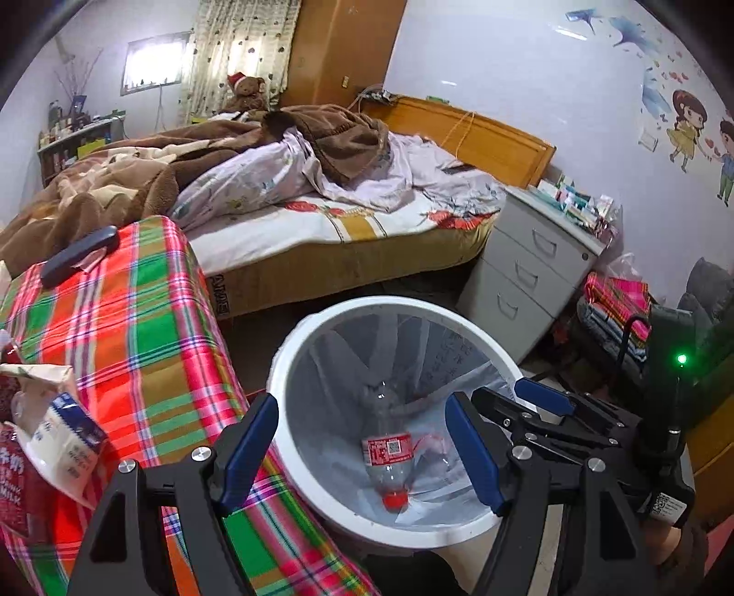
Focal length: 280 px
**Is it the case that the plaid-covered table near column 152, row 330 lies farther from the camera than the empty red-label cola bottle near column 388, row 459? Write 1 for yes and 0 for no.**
0

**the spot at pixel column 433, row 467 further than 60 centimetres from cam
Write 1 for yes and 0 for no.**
0

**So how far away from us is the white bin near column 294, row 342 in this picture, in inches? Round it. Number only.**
9

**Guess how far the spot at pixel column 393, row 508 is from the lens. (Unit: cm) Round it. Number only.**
29

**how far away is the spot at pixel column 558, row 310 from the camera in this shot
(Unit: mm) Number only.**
787

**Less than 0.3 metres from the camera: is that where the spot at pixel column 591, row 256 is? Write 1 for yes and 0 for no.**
0

